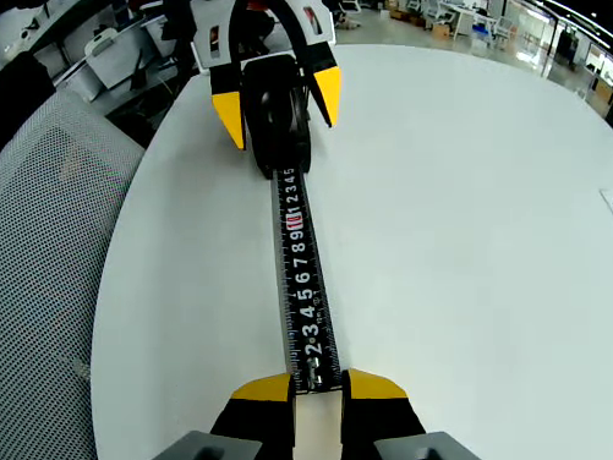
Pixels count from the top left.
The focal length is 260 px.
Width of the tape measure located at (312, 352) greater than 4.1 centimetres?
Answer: Nope.
